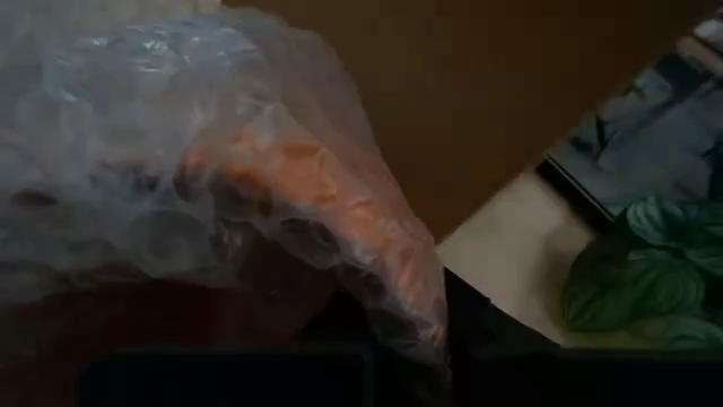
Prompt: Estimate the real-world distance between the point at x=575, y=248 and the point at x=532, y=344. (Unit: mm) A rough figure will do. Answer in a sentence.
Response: The estimated distance from the point at x=532, y=344 to the point at x=575, y=248 is 365 millimeters.

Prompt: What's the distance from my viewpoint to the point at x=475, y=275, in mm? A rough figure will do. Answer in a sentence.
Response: The camera sees the point at x=475, y=275 at a depth of 292 millimeters.

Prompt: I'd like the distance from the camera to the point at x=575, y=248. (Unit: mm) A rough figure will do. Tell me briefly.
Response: The depth at the point at x=575, y=248 is 365 millimeters.

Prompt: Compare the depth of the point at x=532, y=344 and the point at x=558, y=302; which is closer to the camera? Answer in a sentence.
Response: For the point at x=532, y=344 versus the point at x=558, y=302, closer to the camera is the point at x=532, y=344.

